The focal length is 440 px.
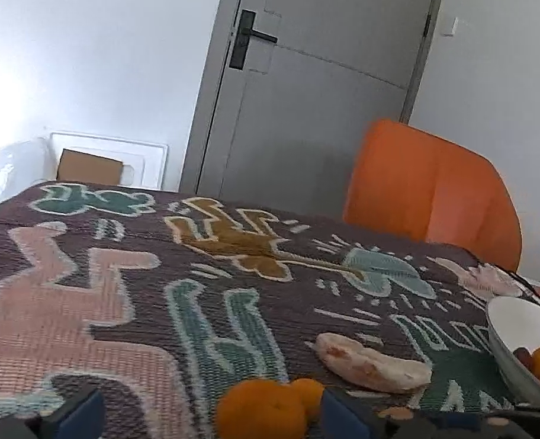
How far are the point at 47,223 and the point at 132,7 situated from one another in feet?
4.536

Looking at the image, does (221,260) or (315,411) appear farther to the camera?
(221,260)

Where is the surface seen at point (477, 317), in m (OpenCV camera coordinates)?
(0.220, 0.094, 0.417)

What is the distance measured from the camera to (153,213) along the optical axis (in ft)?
1.448

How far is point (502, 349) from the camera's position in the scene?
294 millimetres

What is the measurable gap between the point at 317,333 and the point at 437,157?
2.406ft

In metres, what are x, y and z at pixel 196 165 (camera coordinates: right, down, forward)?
(-0.283, -0.215, 1.713)

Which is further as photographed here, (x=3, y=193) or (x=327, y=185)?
(x=327, y=185)

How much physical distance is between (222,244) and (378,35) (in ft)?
5.223

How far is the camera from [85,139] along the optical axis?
155.7cm

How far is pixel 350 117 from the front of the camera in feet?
5.871

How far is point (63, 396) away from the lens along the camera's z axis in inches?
7.23

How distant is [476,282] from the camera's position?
0.517 metres

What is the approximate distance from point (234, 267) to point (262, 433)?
0.665 ft

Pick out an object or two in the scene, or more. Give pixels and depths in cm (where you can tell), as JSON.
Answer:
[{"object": "white bowl", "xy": [516, 320], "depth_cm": 38.4}, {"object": "large orange", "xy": [260, 420], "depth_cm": 17.7}, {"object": "orange chair", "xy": [433, 189], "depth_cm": 91.2}, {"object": "smaller orange", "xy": [308, 394]}, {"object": "patterned blanket", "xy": [79, 308], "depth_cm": 25.5}]

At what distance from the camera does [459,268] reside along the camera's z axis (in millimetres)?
551

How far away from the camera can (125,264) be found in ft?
1.074
